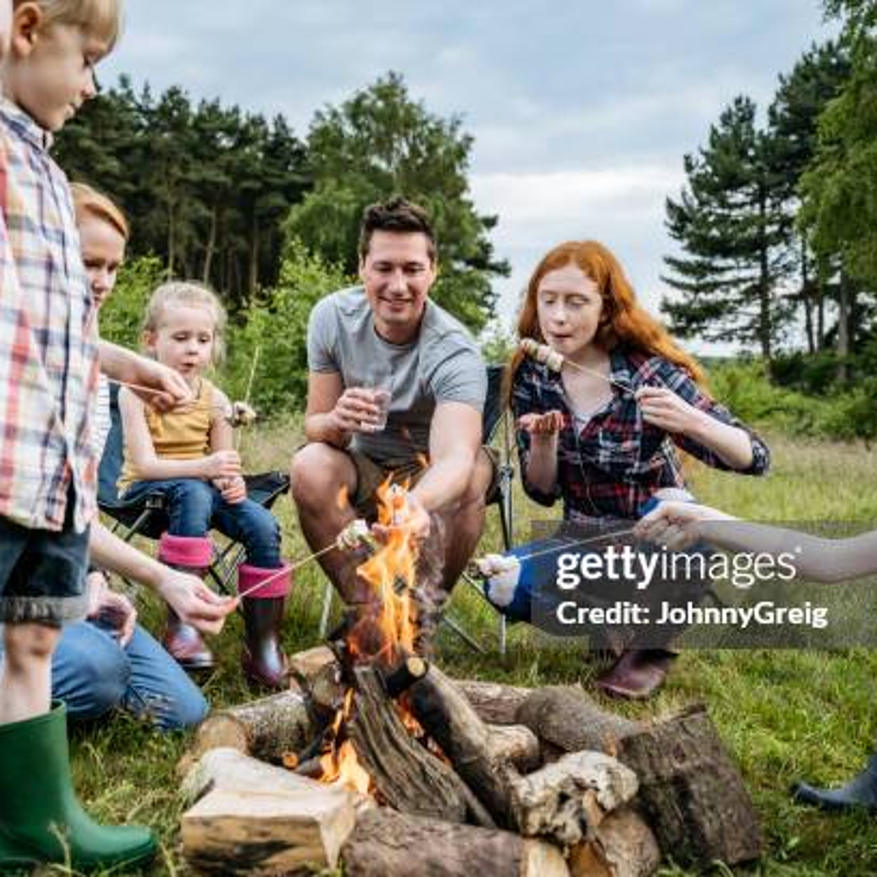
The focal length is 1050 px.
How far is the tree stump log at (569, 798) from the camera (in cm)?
226.2
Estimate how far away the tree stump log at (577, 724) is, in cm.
272.9
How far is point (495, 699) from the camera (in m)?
3.01
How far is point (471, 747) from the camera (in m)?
2.48
